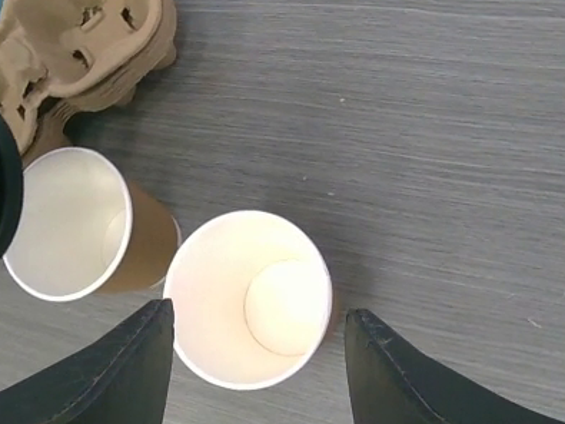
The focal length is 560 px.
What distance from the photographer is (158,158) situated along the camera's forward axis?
41.0 cm

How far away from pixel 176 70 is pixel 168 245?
0.454ft

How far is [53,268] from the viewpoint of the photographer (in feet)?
1.053

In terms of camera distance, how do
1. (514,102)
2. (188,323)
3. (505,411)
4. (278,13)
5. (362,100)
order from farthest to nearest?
(278,13) > (362,100) > (514,102) > (188,323) > (505,411)

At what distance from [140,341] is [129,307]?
295 millimetres

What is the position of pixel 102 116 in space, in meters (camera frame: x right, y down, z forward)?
(-0.139, -0.073, 0.432)

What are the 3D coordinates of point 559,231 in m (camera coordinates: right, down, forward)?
(0.159, 0.011, 0.325)

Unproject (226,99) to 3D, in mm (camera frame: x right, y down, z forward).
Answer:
(-40, -79, 405)

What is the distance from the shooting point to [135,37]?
0.358 metres

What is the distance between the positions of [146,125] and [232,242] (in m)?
0.156

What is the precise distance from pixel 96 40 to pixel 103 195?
14.0 centimetres

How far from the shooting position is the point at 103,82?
1.203 ft

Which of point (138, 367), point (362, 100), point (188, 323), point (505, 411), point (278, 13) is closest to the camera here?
point (505, 411)

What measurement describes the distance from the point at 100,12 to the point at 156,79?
0.197 feet

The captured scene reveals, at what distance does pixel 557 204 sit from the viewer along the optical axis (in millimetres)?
328

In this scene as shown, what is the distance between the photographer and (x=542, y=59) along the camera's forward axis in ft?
1.142

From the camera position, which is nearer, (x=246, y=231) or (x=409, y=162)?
(x=246, y=231)

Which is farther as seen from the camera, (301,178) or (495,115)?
(301,178)

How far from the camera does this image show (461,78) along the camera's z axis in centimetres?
36.0

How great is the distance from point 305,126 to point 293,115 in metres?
0.012

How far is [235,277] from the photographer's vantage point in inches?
13.45

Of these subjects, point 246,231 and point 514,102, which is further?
point 514,102

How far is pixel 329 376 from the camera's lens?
1.126 feet
